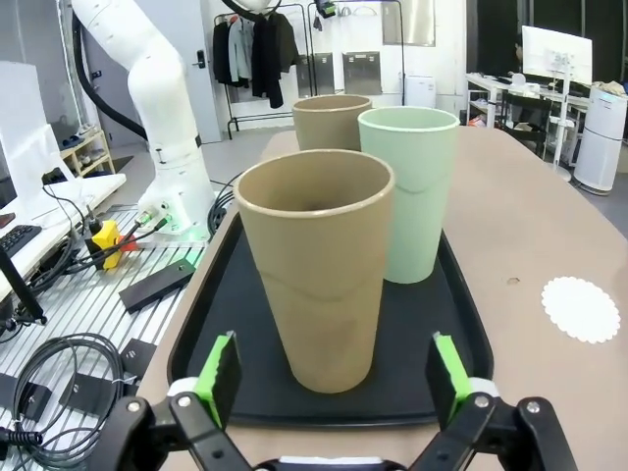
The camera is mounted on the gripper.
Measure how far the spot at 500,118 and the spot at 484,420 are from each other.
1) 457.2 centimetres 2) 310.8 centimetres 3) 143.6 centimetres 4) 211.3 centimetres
2

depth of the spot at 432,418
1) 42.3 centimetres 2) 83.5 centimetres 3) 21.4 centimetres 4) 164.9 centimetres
3

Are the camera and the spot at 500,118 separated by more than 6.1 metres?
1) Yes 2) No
2

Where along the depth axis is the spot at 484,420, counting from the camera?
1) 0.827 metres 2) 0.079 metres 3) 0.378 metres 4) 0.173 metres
2

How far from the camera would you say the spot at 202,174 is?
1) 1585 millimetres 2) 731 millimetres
2

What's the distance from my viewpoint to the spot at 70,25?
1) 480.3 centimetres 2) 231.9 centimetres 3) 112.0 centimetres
2

